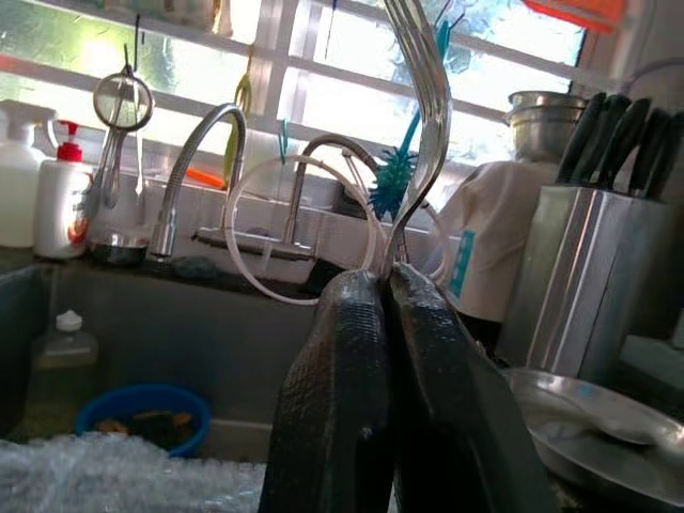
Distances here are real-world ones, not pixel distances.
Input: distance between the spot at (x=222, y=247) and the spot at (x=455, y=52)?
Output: 20.3 inches.
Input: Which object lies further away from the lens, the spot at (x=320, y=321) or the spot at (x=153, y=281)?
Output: The spot at (x=153, y=281).
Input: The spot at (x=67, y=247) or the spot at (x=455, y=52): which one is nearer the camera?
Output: The spot at (x=67, y=247).
